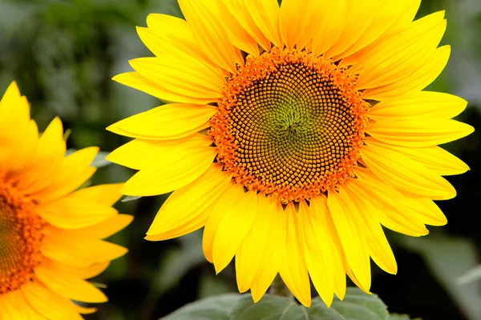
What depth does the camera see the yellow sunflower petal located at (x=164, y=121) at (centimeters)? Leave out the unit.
64.6
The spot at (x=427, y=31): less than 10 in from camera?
No
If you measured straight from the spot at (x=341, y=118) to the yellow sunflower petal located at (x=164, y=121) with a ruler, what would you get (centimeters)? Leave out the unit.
11.9
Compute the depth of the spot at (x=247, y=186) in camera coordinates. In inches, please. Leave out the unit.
26.8
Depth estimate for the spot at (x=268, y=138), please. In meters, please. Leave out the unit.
0.685
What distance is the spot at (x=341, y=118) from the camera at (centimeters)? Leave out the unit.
67.5
